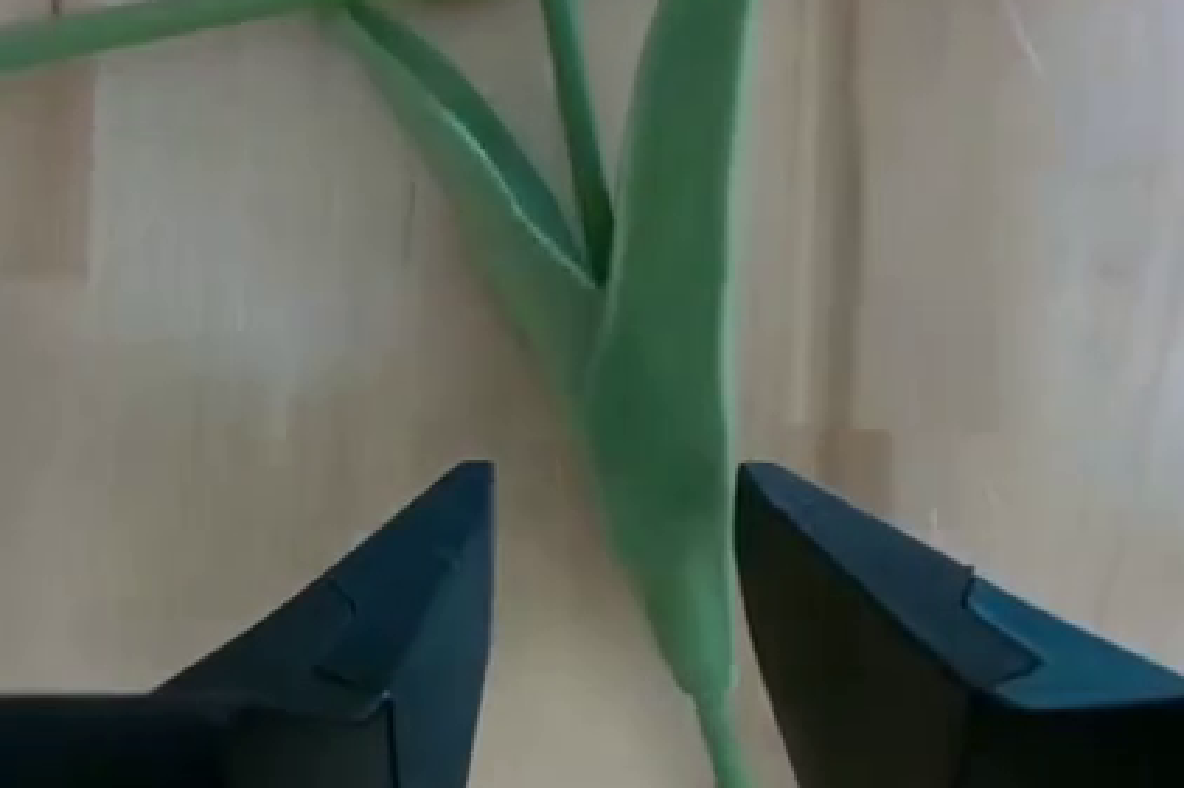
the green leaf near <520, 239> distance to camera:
11 centimetres.
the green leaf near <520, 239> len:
5 centimetres.
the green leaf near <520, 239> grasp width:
1 centimetre.
